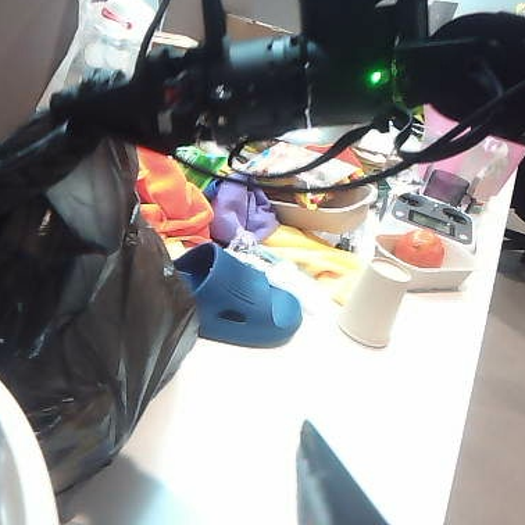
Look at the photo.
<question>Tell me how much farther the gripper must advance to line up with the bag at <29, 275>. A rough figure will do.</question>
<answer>28 cm</answer>
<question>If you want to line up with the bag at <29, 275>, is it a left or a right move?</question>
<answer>left</answer>
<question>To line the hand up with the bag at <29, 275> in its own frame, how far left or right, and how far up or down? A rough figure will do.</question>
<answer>11 cm to the left; 17 cm down</answer>
